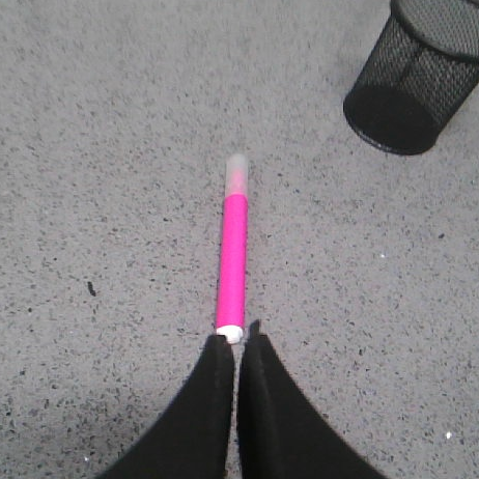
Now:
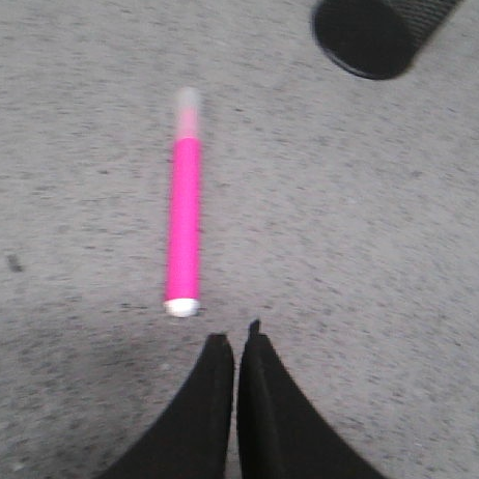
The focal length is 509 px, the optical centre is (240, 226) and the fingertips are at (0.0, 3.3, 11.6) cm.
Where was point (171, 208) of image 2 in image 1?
[221, 252]
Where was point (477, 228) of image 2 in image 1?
out of view
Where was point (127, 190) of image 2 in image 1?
[184, 235]
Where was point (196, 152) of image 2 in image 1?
[243, 206]
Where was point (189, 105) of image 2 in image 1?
[238, 167]
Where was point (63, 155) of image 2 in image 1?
[134, 204]
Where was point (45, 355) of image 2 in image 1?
[114, 365]
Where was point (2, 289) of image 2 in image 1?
[81, 309]
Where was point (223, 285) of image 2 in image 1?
[265, 320]
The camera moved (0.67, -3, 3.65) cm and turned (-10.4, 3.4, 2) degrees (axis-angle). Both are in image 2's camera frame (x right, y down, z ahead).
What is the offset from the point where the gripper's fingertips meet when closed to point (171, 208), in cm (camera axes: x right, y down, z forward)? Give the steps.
Match in image 1: (221, 252)
Lens distortion: small
Corrected for the turn = (221, 252) rotated by (10.4, -3.4, -2) degrees = (190, 160)
Disparity in y = 160 - 208 = -48 px
Pixels from centre = 160 - 226 = -66 px
Depth = (focal length * move down - pixels from centre * move ahead) / disparity = (509 * (-3) - (-66) * 3.65) / (-48) = (-1527 - (-240.9)) / (-48) = -1286.1 / (-48) = 26.8 cm
Right of the camera = (x - centre x) * depth / focal length = (171 - 240) * 26.8 / 509 = -3.6 cm
Down from the camera = (y - centre y) * depth / focal length = (208 - 226) * 26.8 / 509 = -0.9 cm
From the fingertips = (right, down, depth) - fingertips = (-3.6, -0.9, 26.8) - (0.0, 3.3, 11.6) = (-3.6, -4.2, 15.2) cm
Between the fingers? no
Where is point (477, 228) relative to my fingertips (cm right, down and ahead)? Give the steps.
Match in image 1: out of view, so can't triangulate
Estimated depth: about 32.3 cm
Right of the camera: about 14.9 cm
Down from the camera: about 0.2 cm
From the fingertips = (right, down, depth) - fingertips = (14.9, 0.2, 32.3) - (0.0, 3.3, 11.6) = (14.9, -3.1, 20.7) cm
Between the fingers? no
